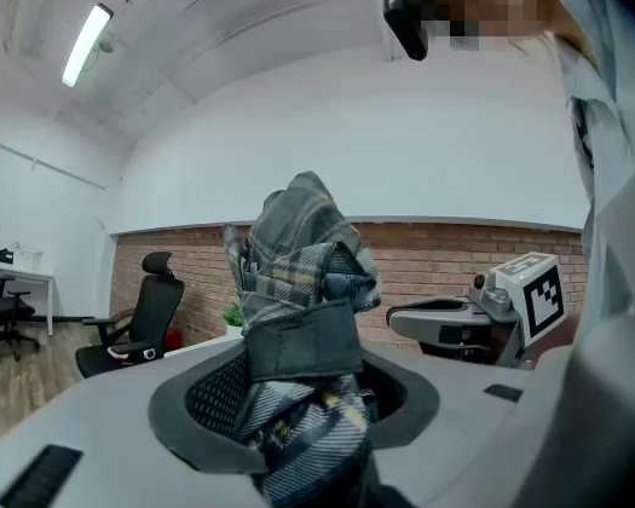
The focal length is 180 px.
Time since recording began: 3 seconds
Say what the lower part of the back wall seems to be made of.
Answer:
It seems to be made of brick.
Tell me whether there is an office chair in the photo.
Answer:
Yes, there is a black office chair on the left.
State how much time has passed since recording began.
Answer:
3 seconds have passed since recording began.
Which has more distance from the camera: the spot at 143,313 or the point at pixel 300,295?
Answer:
spot at 143,313
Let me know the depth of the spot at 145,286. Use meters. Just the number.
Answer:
1.111
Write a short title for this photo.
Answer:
Plaid cloth in a dark basket
